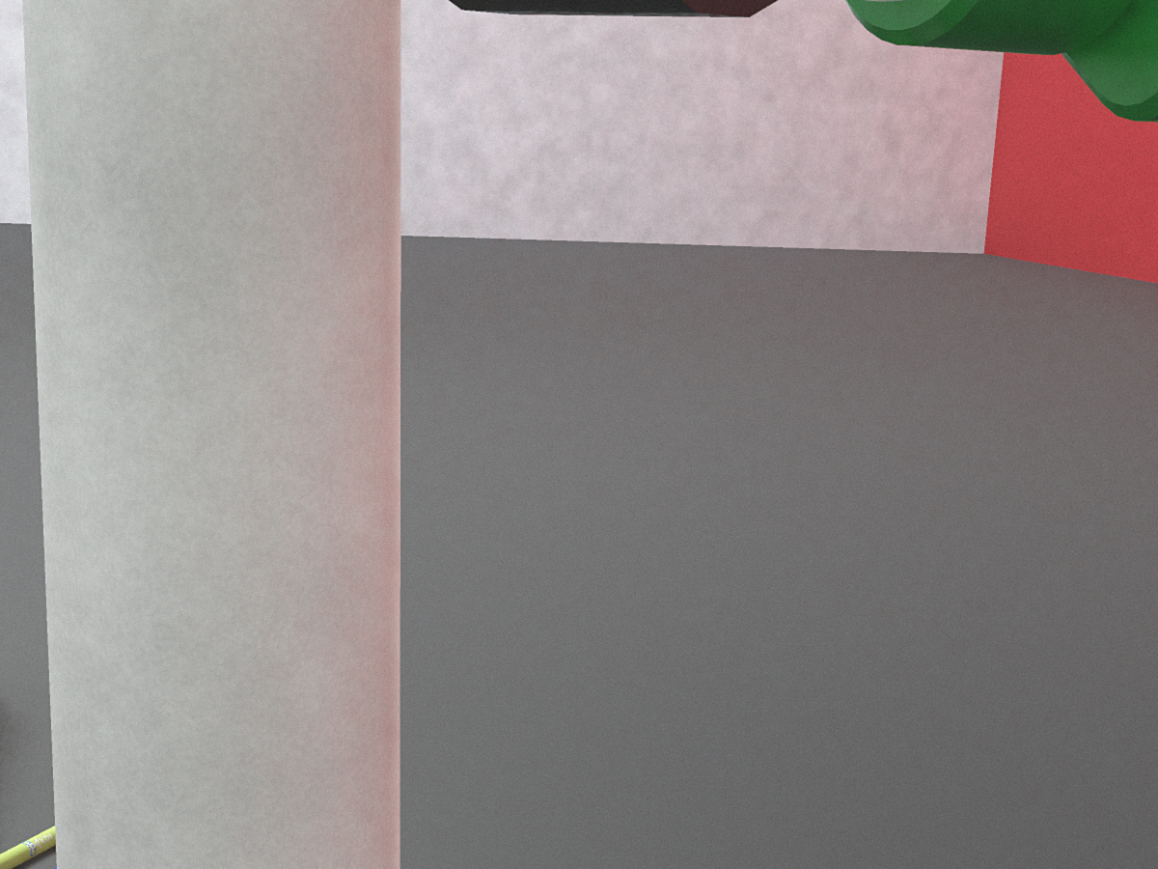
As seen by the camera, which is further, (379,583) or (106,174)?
(379,583)

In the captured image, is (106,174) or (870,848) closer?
(106,174)

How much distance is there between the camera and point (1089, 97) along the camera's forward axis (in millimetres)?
4417

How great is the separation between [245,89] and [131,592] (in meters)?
0.06

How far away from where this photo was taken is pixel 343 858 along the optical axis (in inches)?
9.59

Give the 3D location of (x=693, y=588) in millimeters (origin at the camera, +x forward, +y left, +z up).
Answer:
(1280, -78, -105)

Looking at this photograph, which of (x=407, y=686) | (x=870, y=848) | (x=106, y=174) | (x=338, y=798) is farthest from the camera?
(x=407, y=686)

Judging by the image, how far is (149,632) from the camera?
9.01 inches

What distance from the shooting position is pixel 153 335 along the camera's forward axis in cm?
22.1

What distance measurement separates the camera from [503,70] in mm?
4246

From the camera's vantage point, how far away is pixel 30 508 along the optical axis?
139.4 centimetres

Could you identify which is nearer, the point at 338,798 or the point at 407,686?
the point at 338,798

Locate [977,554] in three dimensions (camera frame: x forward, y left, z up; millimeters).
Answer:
(1434, -305, -92)

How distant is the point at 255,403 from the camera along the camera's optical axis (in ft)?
0.73

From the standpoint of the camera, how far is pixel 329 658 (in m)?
0.24

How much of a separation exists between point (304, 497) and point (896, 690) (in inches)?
34.94

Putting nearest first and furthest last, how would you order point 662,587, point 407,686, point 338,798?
point 338,798 → point 407,686 → point 662,587

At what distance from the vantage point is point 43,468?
9.28 inches

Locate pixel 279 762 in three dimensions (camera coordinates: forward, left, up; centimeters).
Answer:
(23.5, 3.8, -4.1)

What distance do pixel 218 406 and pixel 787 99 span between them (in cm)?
441.4

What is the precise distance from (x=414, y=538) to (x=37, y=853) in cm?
61.5

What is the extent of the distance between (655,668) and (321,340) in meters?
0.88

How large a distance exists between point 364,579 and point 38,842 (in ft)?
1.95
